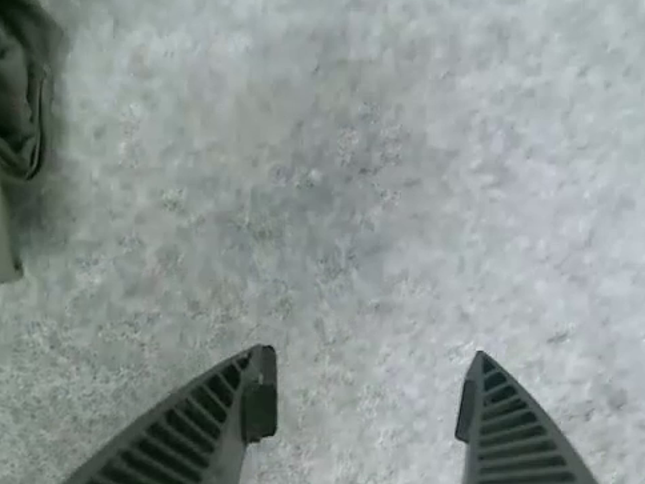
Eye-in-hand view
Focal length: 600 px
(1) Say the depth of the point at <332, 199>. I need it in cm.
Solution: Roughly 26.8cm.
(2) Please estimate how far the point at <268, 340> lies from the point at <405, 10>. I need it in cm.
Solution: Roughly 16.9cm.
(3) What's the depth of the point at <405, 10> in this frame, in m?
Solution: Roughly 0.292m.
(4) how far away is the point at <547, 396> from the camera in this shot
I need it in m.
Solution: Roughly 0.289m.
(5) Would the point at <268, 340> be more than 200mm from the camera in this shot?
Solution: Yes.
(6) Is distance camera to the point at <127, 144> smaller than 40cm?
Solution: Yes.
